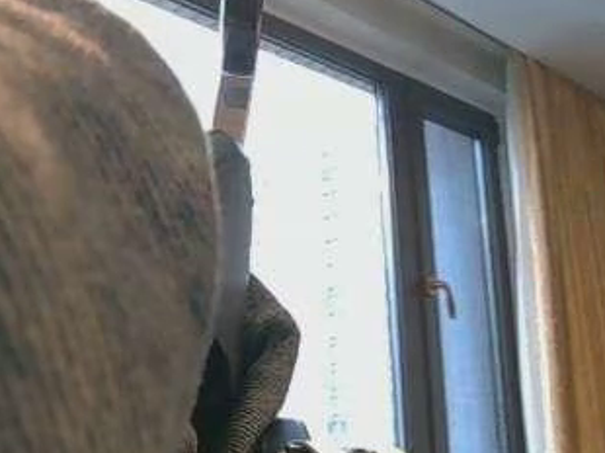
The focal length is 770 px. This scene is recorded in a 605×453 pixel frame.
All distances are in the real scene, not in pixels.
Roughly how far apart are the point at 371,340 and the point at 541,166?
2.526ft

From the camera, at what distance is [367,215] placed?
239.8 cm

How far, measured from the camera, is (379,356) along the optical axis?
2299 millimetres

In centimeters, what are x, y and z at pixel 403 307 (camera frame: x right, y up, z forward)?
(29.6, -24.4, 236.0)

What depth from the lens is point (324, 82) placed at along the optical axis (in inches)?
93.48

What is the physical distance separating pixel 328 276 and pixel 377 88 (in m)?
0.670

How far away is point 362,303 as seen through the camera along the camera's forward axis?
7.525ft

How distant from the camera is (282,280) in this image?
2069 mm

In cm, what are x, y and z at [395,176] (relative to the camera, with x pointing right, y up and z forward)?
(28.4, 15.5, 247.7)

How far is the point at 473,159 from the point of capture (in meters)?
2.889

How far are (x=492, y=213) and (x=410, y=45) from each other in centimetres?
75.6

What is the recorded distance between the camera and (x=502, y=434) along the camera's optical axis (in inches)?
104.64

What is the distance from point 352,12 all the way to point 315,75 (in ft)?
0.715

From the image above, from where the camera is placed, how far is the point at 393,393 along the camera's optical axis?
7.542 ft

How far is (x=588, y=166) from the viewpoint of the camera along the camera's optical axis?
2.675m

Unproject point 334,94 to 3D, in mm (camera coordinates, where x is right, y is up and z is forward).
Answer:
(94, 402, 2396)
